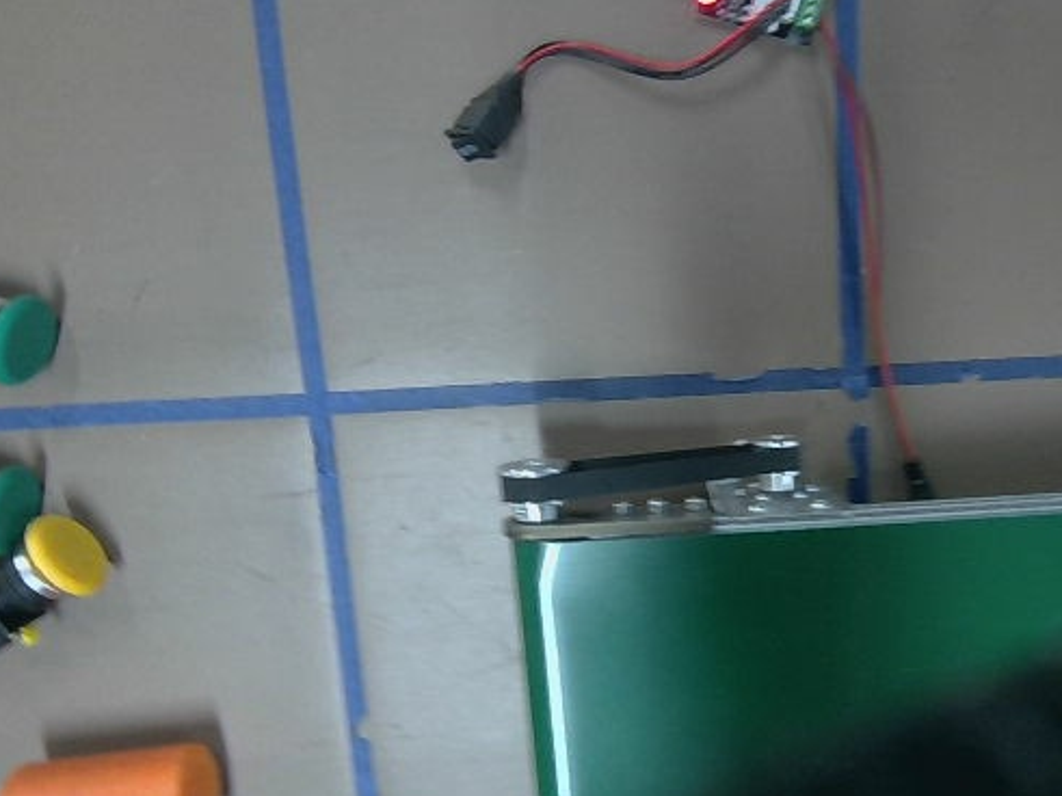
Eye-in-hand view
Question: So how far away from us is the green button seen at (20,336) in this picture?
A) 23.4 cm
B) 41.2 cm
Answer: B) 41.2 cm

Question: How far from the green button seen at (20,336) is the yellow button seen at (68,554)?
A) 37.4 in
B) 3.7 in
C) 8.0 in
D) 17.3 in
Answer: B) 3.7 in

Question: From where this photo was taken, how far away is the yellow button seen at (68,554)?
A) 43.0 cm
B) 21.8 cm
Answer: A) 43.0 cm

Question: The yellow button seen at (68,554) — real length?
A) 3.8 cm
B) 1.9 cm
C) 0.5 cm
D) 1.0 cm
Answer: A) 3.8 cm

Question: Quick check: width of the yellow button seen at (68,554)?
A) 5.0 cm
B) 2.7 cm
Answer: B) 2.7 cm

